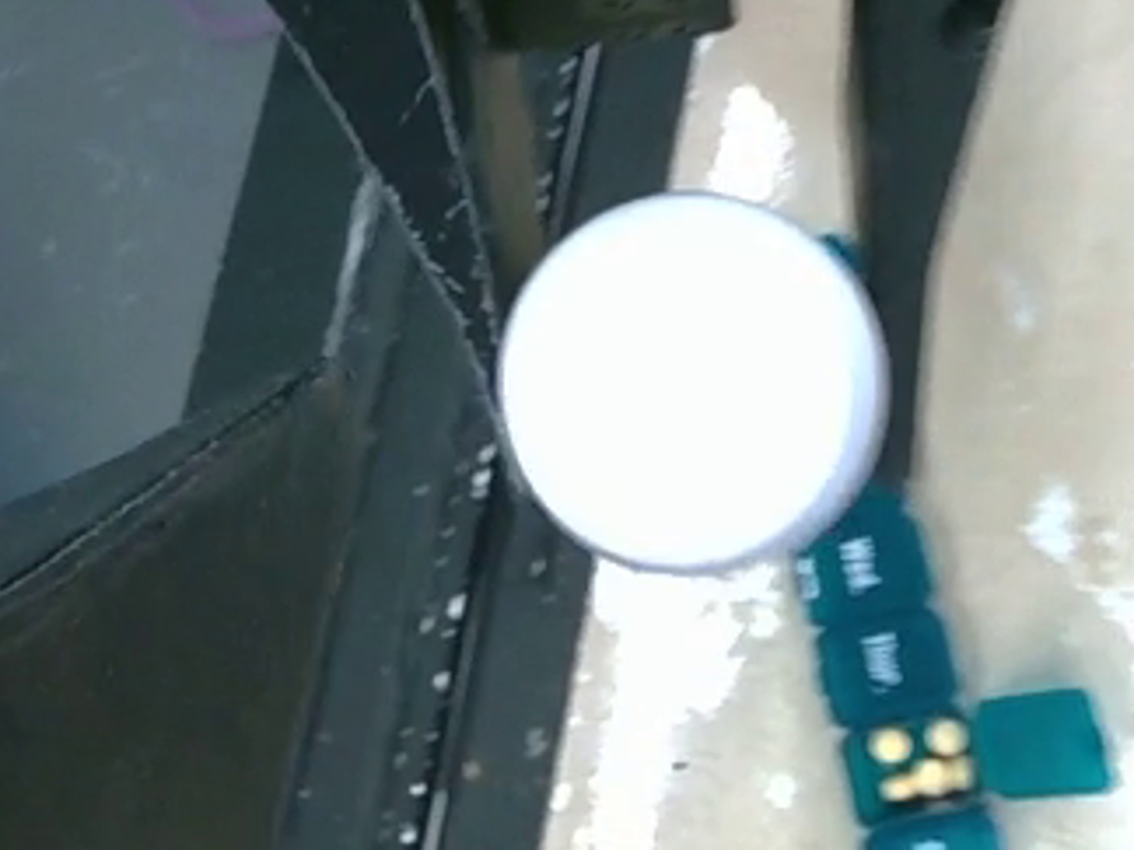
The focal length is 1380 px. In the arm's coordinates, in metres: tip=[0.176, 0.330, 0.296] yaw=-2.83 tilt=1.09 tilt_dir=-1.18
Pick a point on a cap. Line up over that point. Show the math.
Cap: at (691, 383)
Spot straight below the gripper: (764, 390)
Offset right in the picture: about -0.008 m
Offset up in the picture: about 0.001 m
Picture right, in the arm's axes = (cos(yaw), sin(yaw)) = (cos(-2.83), sin(-2.83)) = (-0.952, -0.307)
Picture up, in the arm's axes = (-sin(yaw), cos(yaw)) = (0.307, -0.952)
Move = offset right * picture right + offset up * picture up = -0.008 * (-0.952, -0.307) + 0.001 * (0.307, -0.952) = (0.008, 0.002) m
Goal = tip + move = (0.176, 0.330) + (0.008, 0.002) = (0.184, 0.332) m
Length of the move = sqrt(0.008^2 + 0.002^2) = 0.008 m
Already lined up (within 0.02 m)? 0.008 < 0.02, so yes
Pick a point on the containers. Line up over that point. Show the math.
Containers: at (901, 708)
Spot straight below the gripper: (764, 390)
Offset right in the picture: about -0.004 m
Offset up in the picture: about -0.068 m
Picture right, in the arm's axes = (cos(yaw), sin(yaw)) = (cos(-2.83), sin(-2.83)) = (-0.952, -0.307)
Picture up, in the arm's axes = (-sin(yaw), cos(yaw)) = (0.307, -0.952)
Move = offset right * picture right + offset up * picture up = -0.004 * (-0.952, -0.307) + (-0.068) * (0.307, -0.952) = (-0.017, 0.066) m
Goal = tip + move = (0.176, 0.330) + (-0.017, 0.066) = (0.159, 0.396) m
Length of the move = sqrt((-0.017)^2 + 0.066^2) = 0.068 m
Already lined up (within 0.02 m)? 0.068 >= 0.02, so no
